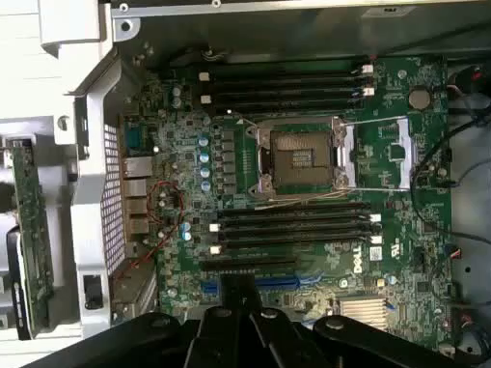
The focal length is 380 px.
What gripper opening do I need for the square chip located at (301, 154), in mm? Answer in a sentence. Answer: The square chip located at (301, 154) is approximately 55 mm in width.
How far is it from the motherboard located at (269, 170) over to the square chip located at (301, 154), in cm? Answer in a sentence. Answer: Measured in 3D, the distance from the motherboard located at (269, 170) to the square chip located at (301, 154) is 3.4 cm.
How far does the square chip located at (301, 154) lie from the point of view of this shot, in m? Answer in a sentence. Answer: From the lens, the square chip located at (301, 154) is about 0.357 m away.
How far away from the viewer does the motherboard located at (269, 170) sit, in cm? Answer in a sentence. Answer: The motherboard located at (269, 170) appears at a camera distance of 35.6 cm.
